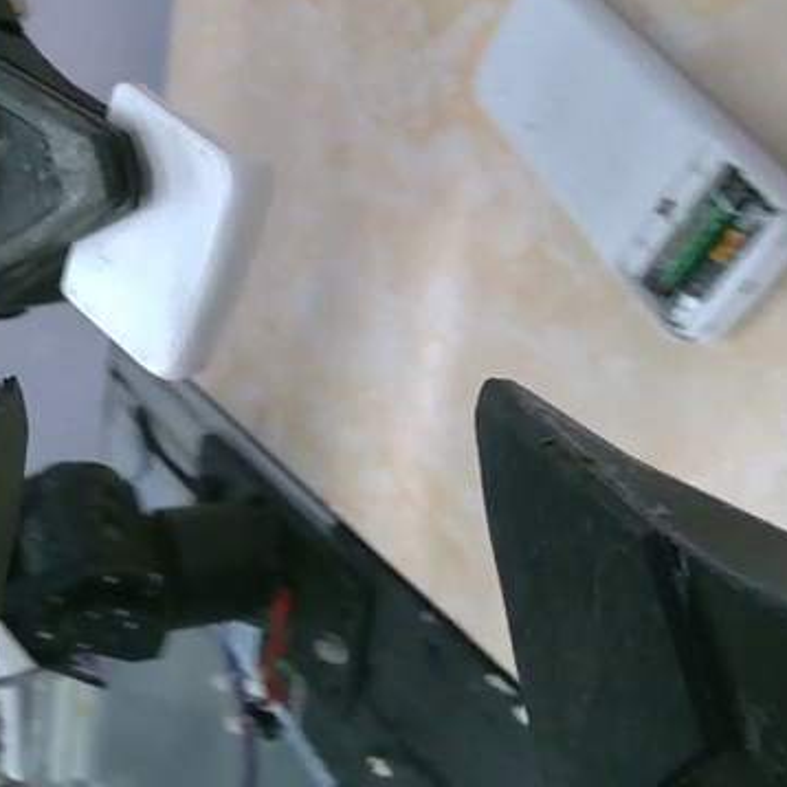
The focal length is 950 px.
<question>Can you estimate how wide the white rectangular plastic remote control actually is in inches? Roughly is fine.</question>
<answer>2 inches</answer>
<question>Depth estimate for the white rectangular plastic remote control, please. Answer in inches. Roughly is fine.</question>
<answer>11 inches</answer>
